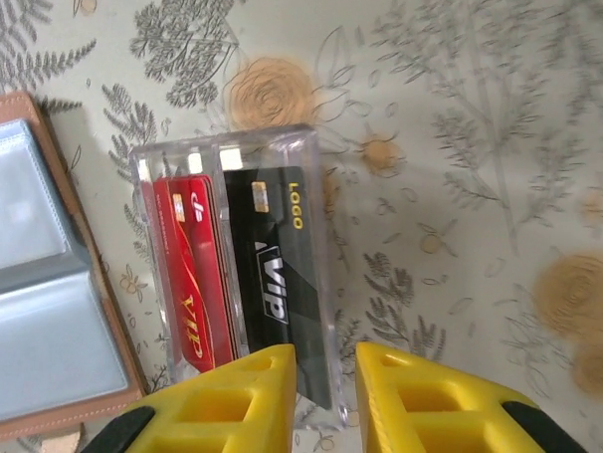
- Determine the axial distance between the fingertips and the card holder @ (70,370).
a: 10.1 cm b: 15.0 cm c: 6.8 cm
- c: 6.8 cm
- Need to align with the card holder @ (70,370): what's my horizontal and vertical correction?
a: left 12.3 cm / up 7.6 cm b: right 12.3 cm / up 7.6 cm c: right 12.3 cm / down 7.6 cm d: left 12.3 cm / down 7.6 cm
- d: left 12.3 cm / down 7.6 cm
